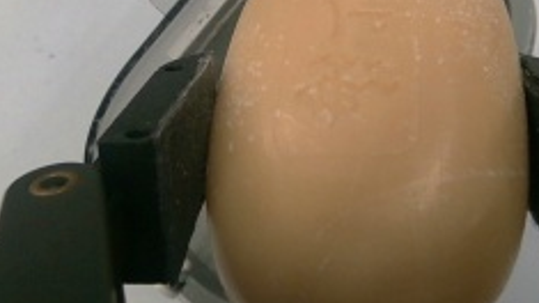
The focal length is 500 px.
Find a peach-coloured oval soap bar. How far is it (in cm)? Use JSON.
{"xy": [368, 159], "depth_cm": 7.3}
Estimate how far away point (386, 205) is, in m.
0.072
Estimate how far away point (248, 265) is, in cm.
7.5
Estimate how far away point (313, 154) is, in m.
0.073
